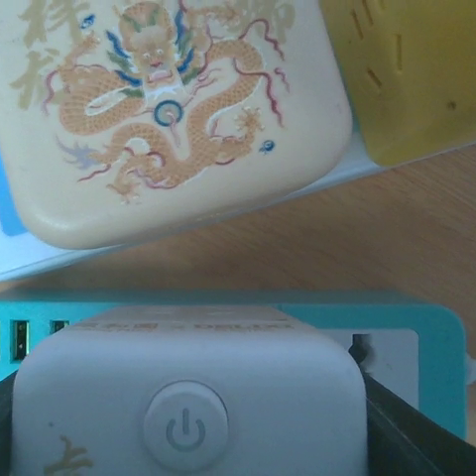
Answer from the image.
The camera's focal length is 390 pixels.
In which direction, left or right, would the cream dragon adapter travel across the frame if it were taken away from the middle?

left

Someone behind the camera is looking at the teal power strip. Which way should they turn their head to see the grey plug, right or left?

left

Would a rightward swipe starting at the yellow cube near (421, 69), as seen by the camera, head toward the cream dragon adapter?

no

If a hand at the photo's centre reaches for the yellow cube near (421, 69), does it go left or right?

right

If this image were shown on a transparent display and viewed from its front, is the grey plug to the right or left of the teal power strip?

left

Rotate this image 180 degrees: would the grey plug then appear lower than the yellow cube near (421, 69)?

no

